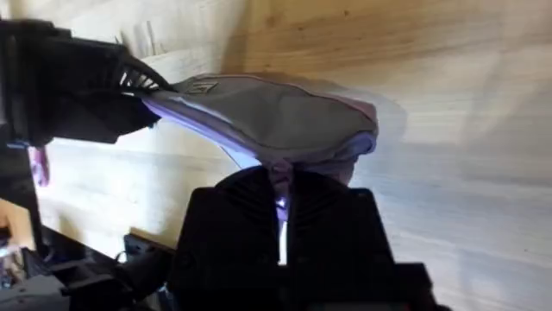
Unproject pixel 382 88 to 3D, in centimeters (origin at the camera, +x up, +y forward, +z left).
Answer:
(5.3, 26.7, -8.7)

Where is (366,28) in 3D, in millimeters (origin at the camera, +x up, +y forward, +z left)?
(103, 265, -73)

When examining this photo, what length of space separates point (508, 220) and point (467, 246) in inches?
1.42

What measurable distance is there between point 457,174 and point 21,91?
35.4 centimetres

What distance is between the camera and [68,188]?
68.8cm

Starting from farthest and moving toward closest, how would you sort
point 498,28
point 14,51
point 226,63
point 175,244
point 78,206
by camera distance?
1. point 78,206
2. point 175,244
3. point 226,63
4. point 14,51
5. point 498,28

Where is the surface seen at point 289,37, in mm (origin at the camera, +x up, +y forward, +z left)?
(112, 310, -10)

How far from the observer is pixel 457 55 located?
0.23m

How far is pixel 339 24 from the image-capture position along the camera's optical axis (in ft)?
0.92

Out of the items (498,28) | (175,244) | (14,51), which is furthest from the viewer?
(175,244)

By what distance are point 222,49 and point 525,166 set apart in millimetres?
305

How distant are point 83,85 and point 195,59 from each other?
145mm

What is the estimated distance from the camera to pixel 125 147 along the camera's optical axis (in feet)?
1.72

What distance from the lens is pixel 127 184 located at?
539 millimetres

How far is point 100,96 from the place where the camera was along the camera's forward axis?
28.7 centimetres

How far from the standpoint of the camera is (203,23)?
0.37 meters

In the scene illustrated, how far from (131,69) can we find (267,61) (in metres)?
0.13

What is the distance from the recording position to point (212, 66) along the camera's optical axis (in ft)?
1.24

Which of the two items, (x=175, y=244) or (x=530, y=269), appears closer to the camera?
(x=530, y=269)

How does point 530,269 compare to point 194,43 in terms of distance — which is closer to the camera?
point 530,269

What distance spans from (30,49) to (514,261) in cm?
40.9

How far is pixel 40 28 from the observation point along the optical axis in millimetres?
268

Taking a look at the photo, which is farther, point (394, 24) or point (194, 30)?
point (194, 30)
